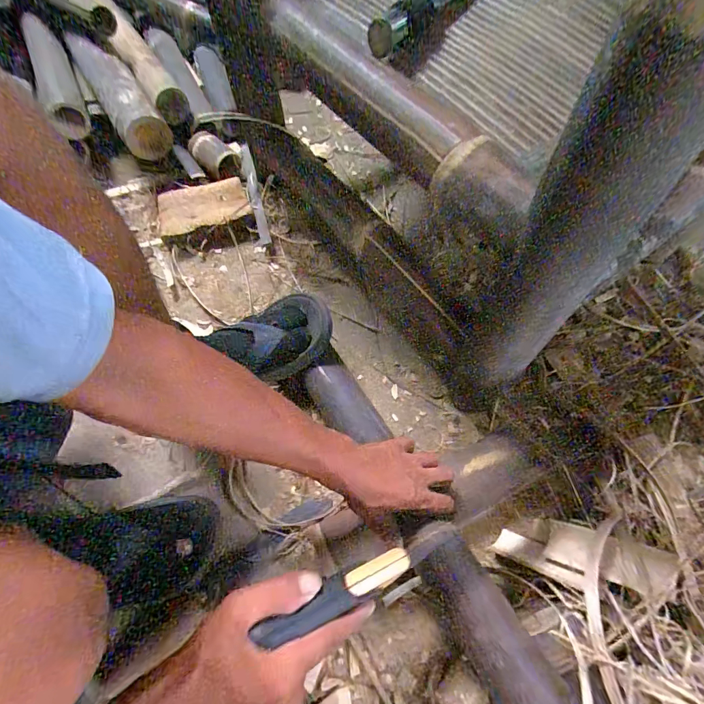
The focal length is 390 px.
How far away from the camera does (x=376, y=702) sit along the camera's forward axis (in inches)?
17.73

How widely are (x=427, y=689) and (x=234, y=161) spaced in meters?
0.931

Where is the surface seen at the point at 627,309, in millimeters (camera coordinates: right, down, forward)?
(455, -70, 648)

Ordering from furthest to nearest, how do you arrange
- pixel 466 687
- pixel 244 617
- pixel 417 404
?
1. pixel 417 404
2. pixel 466 687
3. pixel 244 617

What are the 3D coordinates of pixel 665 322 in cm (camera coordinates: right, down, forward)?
(51.0, -4.8, 63.8)

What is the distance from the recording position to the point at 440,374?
616mm

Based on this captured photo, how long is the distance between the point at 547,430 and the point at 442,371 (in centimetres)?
17.0

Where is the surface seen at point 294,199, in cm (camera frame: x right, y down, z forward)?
(-11.0, -29.0, 74.8)

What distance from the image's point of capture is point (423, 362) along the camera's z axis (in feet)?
2.042

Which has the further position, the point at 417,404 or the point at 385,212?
the point at 385,212

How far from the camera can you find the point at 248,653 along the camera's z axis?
274 millimetres

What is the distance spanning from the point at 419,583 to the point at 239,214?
2.181 ft

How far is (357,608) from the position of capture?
12.21 inches

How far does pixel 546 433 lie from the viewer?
564 millimetres

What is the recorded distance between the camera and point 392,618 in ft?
1.592

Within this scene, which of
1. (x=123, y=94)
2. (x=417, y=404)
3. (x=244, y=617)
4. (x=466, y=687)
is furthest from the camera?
(x=123, y=94)

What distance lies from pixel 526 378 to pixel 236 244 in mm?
559

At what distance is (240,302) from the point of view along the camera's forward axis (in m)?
0.695

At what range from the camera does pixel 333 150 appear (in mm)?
847

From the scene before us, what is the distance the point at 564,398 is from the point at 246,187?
67.3 centimetres

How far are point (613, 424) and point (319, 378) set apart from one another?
0.420 meters

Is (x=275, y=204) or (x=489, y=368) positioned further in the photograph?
(x=275, y=204)

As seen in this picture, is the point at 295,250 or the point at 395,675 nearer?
the point at 395,675
